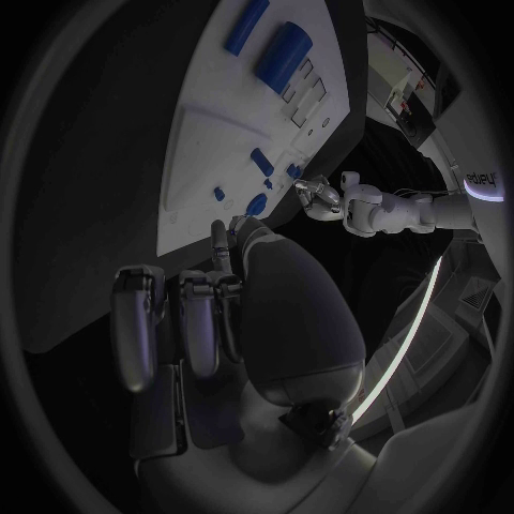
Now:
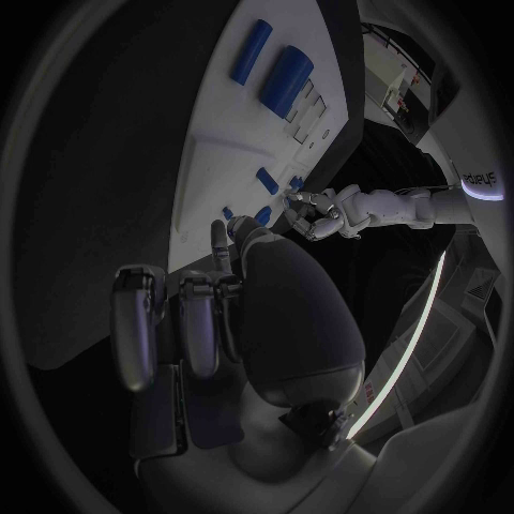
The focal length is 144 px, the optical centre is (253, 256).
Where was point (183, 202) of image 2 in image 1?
[171, 177]
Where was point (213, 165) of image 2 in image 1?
[204, 138]
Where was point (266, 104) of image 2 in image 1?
[261, 78]
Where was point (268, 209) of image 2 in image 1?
[263, 196]
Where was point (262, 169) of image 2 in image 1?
[257, 150]
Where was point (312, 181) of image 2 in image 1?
[310, 172]
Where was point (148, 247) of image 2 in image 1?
[135, 226]
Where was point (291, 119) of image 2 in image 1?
[289, 99]
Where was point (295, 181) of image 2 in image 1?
[292, 169]
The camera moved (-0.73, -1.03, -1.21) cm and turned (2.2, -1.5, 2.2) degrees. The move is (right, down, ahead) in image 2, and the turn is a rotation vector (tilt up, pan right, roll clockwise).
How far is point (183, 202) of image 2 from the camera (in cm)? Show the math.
Same point in image 1: (171, 177)
Lens distortion: too large to triangulate
Depth ≈ 14.4 cm
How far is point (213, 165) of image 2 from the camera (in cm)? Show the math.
Same point in image 1: (204, 138)
Lens distortion: too large to triangulate
Depth ≈ 13.8 cm
